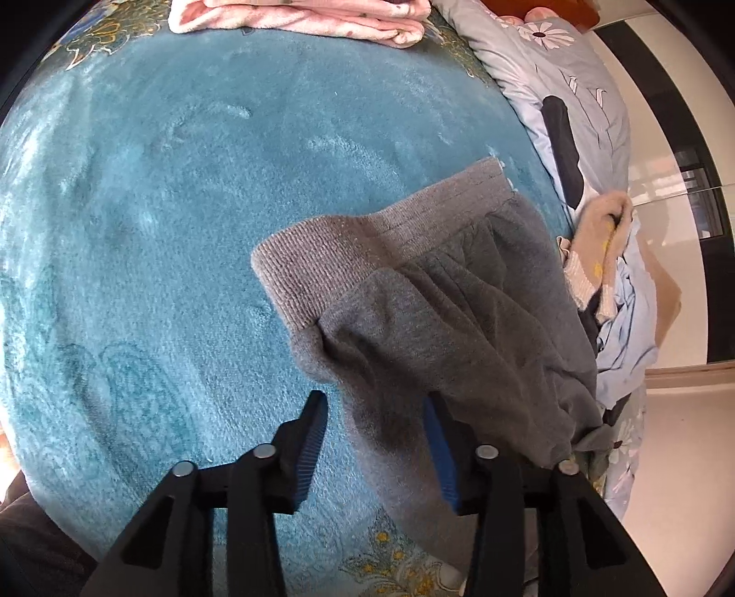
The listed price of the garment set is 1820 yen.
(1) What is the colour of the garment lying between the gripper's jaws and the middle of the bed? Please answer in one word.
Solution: Grey
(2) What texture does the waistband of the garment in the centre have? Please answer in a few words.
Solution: A ribbed knit texture
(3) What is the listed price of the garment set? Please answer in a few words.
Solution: 1820 yen
(4) Estimate the camera's range to the plush teal blanket at [183, 206]. I need it in cm.
Solution: 11.0
(5) What's the camera depth reading for the surface at [247, 117]? I need it in cm.
Solution: 12.9
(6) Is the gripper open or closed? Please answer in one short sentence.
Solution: The gripper is open.
